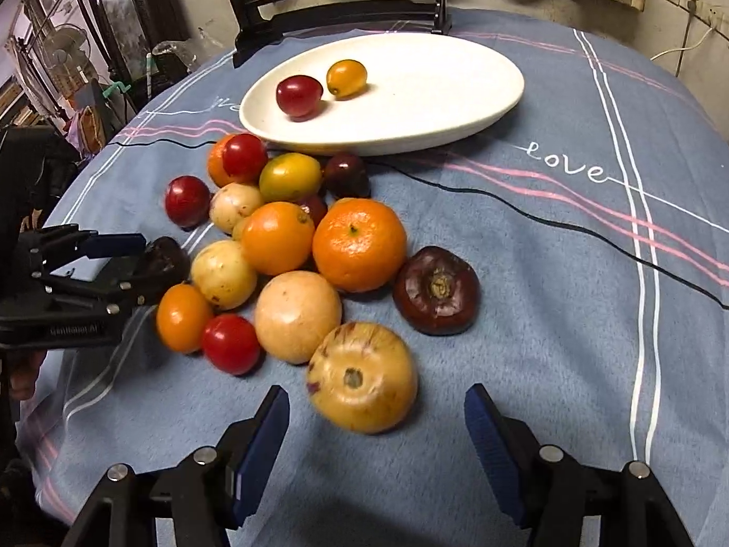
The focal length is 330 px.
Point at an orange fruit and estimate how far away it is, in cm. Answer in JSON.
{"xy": [361, 237], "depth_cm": 13.9}
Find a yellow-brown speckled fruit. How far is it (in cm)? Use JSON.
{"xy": [361, 373], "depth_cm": 12.1}
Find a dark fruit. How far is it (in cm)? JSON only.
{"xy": [437, 288], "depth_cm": 14.6}
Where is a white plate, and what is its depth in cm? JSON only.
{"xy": [434, 90], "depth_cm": 24.7}
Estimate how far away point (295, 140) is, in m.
0.186
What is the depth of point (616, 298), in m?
0.143
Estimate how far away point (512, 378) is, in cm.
13.6
